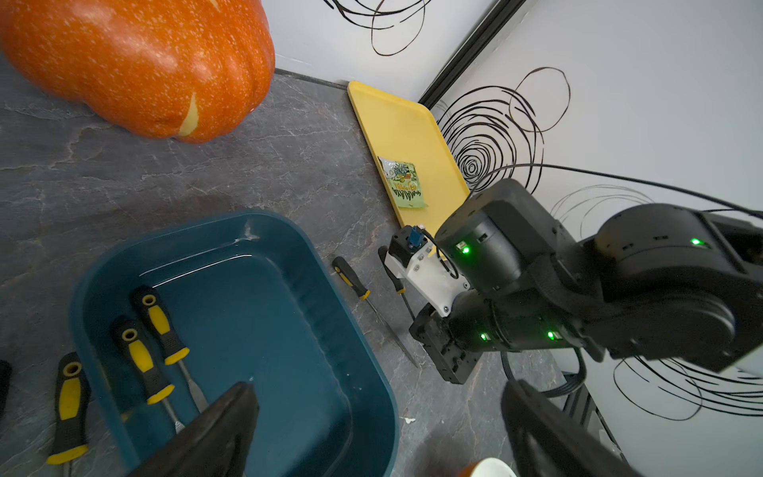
the handle at (149, 307) L-R distance from jaws: left by 7.2 in
required lateral move for the green packet: right
